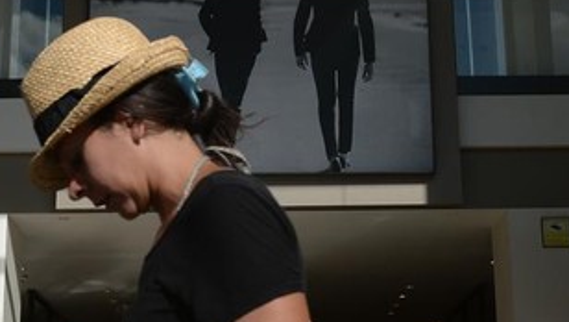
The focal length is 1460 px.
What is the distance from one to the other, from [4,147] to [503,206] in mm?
3721

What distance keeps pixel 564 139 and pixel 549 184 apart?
1.17 ft

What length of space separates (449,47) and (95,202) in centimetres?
907

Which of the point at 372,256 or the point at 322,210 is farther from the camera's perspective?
the point at 372,256

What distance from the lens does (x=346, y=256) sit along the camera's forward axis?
13.4 metres

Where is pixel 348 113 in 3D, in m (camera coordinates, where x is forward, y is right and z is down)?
(10.74, 0.47, -0.35)

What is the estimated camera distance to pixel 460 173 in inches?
422

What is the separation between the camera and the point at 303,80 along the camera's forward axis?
10.9 metres

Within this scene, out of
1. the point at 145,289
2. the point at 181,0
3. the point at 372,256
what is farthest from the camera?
the point at 372,256

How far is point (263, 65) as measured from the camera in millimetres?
10877

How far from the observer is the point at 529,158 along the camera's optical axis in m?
10.9

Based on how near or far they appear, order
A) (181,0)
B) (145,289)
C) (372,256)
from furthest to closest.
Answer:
(372,256)
(181,0)
(145,289)

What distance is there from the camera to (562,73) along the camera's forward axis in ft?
35.7

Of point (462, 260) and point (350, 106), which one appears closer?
point (350, 106)

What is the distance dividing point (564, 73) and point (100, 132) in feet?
30.7

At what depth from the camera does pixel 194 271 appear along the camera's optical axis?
1.71m

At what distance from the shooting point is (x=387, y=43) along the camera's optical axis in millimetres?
10771

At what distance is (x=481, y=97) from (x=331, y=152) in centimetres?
119

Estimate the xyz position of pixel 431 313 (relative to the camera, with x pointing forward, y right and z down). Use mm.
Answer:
(17888, 1795, 1859)

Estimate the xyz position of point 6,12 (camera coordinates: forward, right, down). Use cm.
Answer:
(1052, -202, -108)

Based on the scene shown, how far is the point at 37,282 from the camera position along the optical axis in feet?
47.7

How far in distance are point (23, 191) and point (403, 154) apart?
282 centimetres

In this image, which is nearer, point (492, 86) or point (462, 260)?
point (492, 86)
